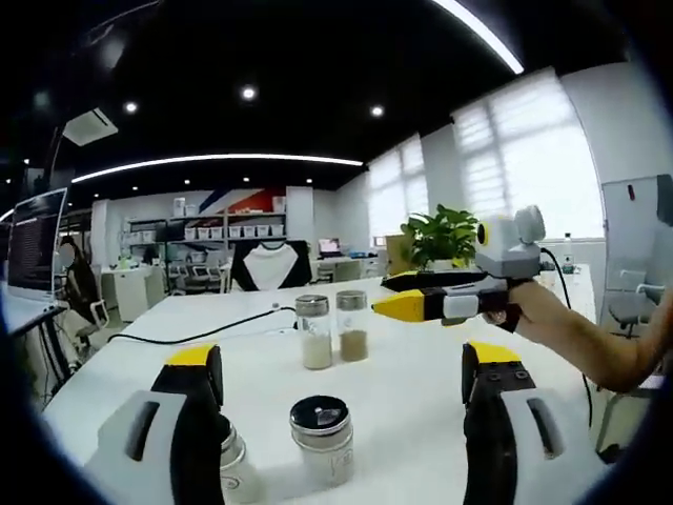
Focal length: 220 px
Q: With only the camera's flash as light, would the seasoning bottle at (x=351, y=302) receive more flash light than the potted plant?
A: yes
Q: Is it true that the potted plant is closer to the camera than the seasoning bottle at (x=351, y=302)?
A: no
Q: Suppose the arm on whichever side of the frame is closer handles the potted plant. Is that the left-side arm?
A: no
